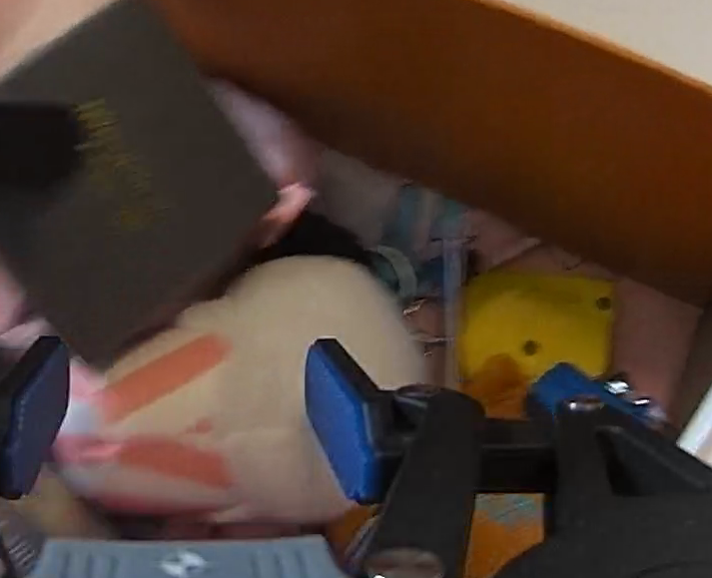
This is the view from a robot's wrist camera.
**Could you work out the distance between point <603, 451> and point <620, 241> in centimeters?**
15.0

**Point <346, 214>: less than 53 centimetres from camera? True or false?**
true

**From where the camera sits, does point <603, 451> lie nearer than point <707, 176>? True or false?**
true

**I'd like to know how much farther point <620, 241> is than point <419, 34> from where the camera is. I need it in centimeters.**
5.1

**depth of point <681, 260>
I need it in centimeters.**
21.6

**camera to point <645, 389> distance pls
I need it in centimeters.**
24.3

